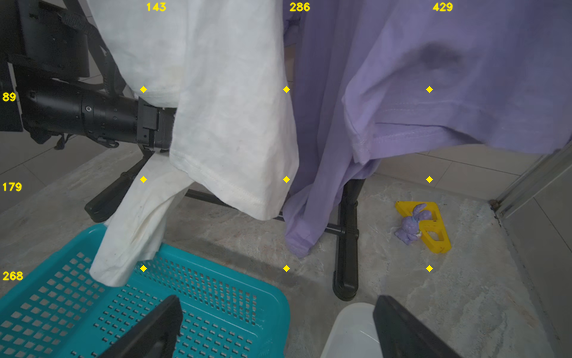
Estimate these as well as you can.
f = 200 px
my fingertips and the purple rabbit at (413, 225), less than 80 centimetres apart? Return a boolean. true
